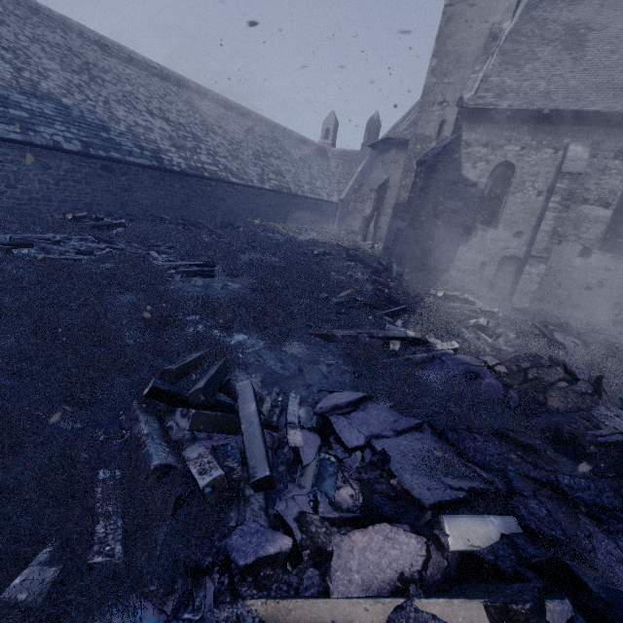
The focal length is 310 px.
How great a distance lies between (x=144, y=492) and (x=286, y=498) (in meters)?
1.16

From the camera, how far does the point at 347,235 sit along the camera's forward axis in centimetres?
2538

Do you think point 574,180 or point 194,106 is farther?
point 194,106

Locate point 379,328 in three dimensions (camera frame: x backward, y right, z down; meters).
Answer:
(-6.64, 1.44, 0.36)

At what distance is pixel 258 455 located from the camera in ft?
9.45

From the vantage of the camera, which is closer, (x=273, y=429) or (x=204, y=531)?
(x=204, y=531)

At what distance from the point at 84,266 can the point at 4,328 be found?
3559mm

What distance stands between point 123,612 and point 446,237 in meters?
15.2

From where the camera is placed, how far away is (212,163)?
19.0 meters

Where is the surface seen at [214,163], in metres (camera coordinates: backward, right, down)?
(-19.17, -5.96, -9.14)

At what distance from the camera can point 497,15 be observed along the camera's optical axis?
13586 mm

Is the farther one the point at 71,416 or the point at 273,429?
the point at 273,429

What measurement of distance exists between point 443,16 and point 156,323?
1906 centimetres

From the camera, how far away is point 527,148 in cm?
1206

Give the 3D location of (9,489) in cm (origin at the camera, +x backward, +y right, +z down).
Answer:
(-225, -219, 128)

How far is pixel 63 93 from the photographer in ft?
43.4

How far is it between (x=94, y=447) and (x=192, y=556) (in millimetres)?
1351

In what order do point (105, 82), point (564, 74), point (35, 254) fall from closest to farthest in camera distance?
point (35, 254) < point (564, 74) < point (105, 82)

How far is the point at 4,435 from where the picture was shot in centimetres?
254

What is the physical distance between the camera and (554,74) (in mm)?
11844

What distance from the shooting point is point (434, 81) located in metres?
15.2

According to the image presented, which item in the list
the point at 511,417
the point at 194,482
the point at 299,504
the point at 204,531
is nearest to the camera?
the point at 204,531

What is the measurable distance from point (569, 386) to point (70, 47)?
23.4 metres
